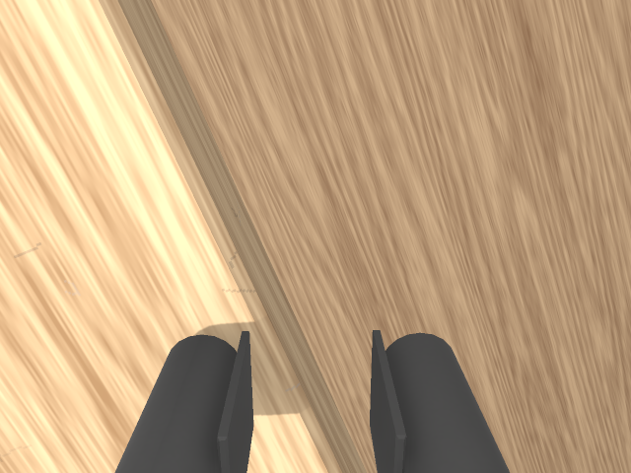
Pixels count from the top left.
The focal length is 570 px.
Can you see whether the surface at x=175, y=306 or the surface at x=375, y=258 is farther from the camera? Answer in a sentence.
That would be the surface at x=375, y=258.
Tell me if the surface at x=377, y=323 is nearer to the camera than 1 m. Answer yes or no.
yes
Depth of the surface at x=364, y=372 from the viewer in m? A rough figure will do. Tell me briefly.
About 0.86 m from the camera.
What's the distance from my viewpoint to the surface at x=334, y=267 in m? A rough figure will do. Answer in a sentence.
It's about 0.80 m away.
What's the camera's distance to the surface at x=136, y=202 in m? A rough figure will do. Tell me briefly.
0.09 m.
Distance of the surface at x=629, y=396 from the lens in m? A rough figure will do. Tell me briefly.
Close to 0.90 m.
dist the surface at x=377, y=323 to the surface at x=364, y=372 in m? A rough figure will do. Tell me briefly.
About 0.08 m apart.
what is distance between the surface at x=334, y=267 and the surface at x=629, y=396
Answer in m. A rough figure will do. Answer in a sentence.
They're about 0.53 m apart.
